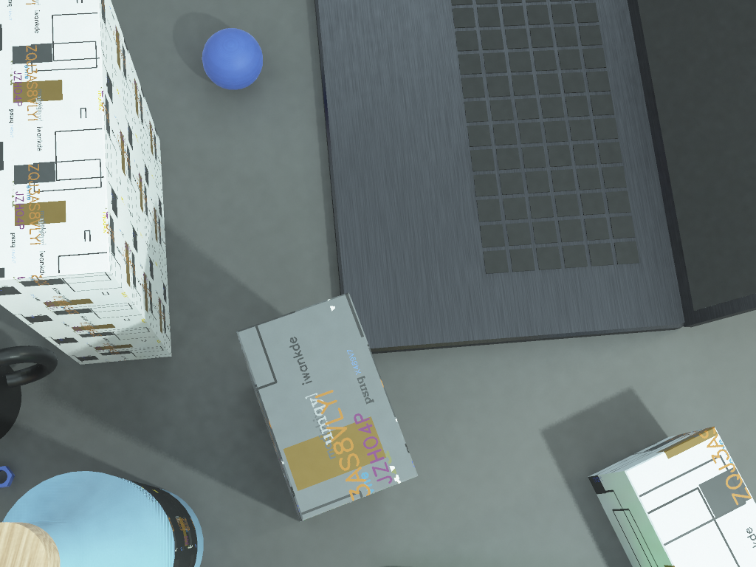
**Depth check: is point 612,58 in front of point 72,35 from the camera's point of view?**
No.

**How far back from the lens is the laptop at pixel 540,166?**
67.2 cm.

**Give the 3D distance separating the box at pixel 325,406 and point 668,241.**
33.0 cm.

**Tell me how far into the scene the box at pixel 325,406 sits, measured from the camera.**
45.2 cm.

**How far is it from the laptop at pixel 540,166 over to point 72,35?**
34.9 cm.

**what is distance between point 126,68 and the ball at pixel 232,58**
12.9 cm.

